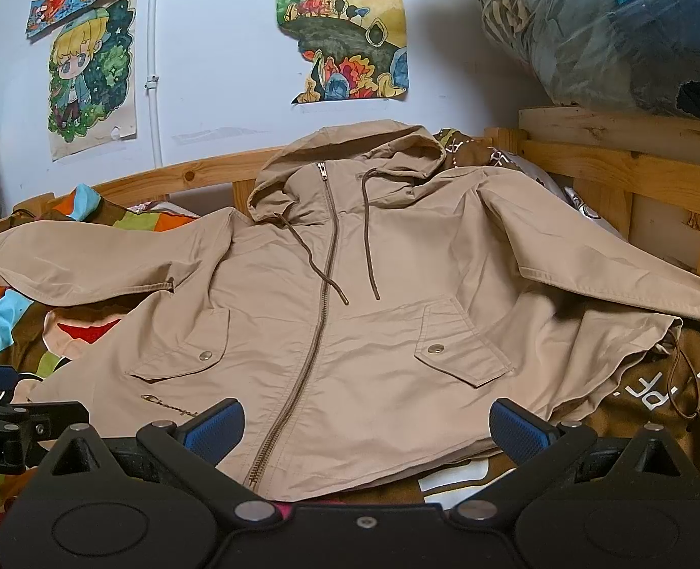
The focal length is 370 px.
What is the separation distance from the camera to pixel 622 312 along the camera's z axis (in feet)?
0.90

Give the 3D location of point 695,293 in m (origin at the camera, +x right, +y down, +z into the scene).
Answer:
(0.325, 0.002, 0.251)

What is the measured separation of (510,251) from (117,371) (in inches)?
17.65

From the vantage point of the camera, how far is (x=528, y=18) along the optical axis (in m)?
0.41

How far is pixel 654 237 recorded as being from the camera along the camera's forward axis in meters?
0.38

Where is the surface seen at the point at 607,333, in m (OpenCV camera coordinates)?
(0.205, 0.037, 0.254)

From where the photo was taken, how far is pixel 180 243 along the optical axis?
55.5 cm

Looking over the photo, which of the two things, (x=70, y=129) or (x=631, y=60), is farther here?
(x=70, y=129)

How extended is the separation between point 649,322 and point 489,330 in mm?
155

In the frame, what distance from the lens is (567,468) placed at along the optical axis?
6.2cm

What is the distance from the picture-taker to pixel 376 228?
0.55 m

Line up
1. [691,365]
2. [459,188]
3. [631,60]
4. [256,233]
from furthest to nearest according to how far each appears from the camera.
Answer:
[256,233], [459,188], [631,60], [691,365]

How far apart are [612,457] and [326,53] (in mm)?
809

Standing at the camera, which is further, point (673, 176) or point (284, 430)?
point (673, 176)

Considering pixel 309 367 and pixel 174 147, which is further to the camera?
pixel 174 147

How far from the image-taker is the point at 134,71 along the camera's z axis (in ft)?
2.15

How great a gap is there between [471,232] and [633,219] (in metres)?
0.24

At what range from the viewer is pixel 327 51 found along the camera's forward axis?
26.77 inches

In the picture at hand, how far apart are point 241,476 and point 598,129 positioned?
2.054ft

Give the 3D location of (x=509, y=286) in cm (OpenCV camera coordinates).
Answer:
(17.2, 0.1, 38.9)

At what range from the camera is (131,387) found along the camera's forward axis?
294 mm

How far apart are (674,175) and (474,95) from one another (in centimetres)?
51.6

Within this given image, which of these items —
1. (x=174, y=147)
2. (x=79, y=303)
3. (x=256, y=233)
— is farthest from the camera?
(x=174, y=147)
